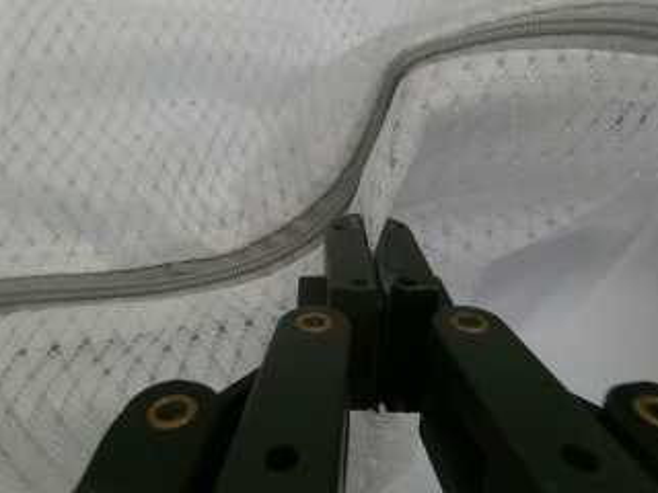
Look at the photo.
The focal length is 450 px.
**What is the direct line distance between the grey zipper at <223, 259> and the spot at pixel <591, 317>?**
approx. 14.3 cm

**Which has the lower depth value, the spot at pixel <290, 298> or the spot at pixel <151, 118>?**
the spot at pixel <290, 298>

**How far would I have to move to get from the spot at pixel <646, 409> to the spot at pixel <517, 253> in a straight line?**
approx. 12.5 cm

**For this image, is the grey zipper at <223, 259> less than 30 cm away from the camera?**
yes

